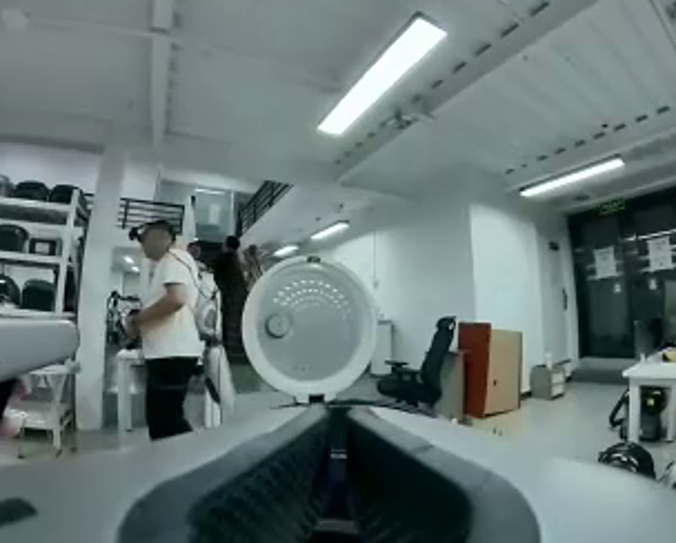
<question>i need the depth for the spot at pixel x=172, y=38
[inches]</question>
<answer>63.8 inches.</answer>
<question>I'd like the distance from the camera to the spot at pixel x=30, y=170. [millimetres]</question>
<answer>3715 millimetres, roughly.</answer>
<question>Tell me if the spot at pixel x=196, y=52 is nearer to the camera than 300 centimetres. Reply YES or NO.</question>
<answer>YES</answer>
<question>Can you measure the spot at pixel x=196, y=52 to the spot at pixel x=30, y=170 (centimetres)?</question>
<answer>Straight line: 390.7 centimetres.</answer>
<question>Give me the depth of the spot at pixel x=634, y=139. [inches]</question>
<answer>Approximately 98.2 inches.</answer>
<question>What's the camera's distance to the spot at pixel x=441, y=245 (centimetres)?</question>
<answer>That's 390.7 centimetres.</answer>
